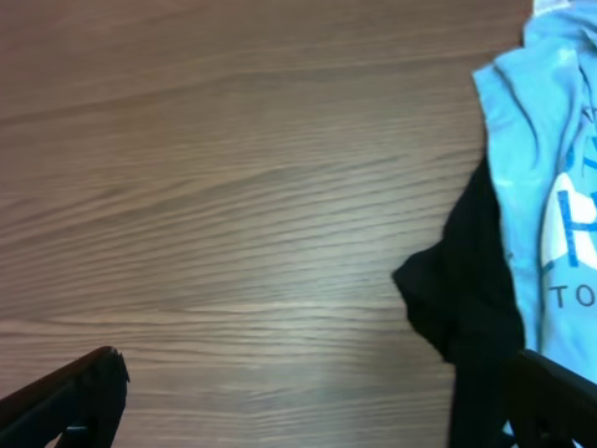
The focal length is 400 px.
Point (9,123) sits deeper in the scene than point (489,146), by 4.7 inches.
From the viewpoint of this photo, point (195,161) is 15.2 inches away.
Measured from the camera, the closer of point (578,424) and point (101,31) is point (578,424).
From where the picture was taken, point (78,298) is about 15.3 inches away.
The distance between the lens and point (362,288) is 13.5 inches.
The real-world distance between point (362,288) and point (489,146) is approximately 6.1 inches.
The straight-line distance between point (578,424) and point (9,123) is 20.8 inches.
